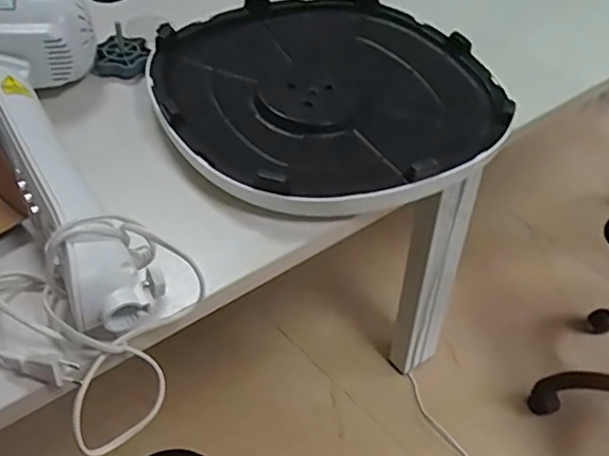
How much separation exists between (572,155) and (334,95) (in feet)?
5.458

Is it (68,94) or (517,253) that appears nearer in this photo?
(68,94)

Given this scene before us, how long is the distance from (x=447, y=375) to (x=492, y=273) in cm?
48.2

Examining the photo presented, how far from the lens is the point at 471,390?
1.401 metres

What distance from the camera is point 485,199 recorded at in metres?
1.863

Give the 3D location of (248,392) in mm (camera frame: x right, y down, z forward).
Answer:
(-125, 367, 1289)

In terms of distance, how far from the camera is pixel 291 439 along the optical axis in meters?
1.255

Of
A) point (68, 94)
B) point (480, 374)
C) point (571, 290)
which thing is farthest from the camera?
point (571, 290)

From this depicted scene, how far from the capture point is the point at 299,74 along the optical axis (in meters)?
0.745

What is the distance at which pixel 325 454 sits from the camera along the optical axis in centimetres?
124.5

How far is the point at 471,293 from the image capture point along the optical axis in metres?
1.795

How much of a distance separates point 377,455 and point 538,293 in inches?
30.83

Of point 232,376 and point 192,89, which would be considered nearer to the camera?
point 192,89

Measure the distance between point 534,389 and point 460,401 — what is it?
164mm

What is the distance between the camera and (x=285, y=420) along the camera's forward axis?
4.186 ft

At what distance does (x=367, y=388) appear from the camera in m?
1.353

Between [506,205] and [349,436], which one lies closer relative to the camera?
[349,436]

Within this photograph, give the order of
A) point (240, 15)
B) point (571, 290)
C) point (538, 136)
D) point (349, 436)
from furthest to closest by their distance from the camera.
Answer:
point (538, 136)
point (571, 290)
point (349, 436)
point (240, 15)

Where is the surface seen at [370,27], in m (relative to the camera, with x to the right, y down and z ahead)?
(0.090, -0.273, 0.854)

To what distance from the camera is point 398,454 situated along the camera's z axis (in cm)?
124.2

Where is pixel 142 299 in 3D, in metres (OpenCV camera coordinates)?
(-0.127, 0.057, 0.460)

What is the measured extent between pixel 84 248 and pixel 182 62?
0.394m

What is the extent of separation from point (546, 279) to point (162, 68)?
138.2 centimetres
